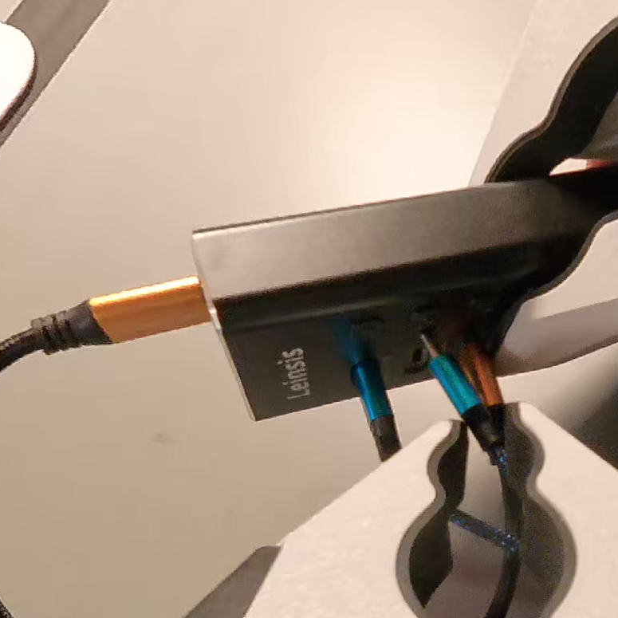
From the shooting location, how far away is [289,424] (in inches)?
9.12

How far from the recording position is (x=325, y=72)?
1.013ft

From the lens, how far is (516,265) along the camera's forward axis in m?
0.139

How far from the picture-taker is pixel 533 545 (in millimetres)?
96

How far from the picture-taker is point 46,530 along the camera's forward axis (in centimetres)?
24.7

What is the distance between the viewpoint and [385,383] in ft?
0.551
